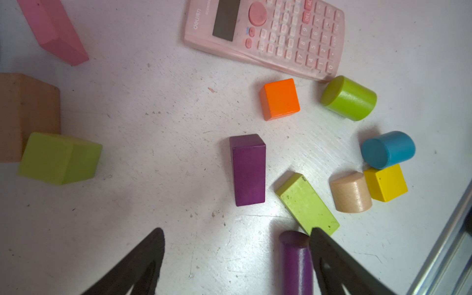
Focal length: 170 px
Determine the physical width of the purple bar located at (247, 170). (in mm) Close to 29 mm.
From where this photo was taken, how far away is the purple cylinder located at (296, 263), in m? I'd say 0.138 m.
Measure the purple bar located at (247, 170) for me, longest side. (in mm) It's 62 mm long.
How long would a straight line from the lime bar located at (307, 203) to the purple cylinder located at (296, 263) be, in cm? Straight line: 4.7 cm.
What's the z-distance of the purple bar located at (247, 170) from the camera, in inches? It's 5.7 in away.
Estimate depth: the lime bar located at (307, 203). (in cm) Somewhere near 15.2 cm.
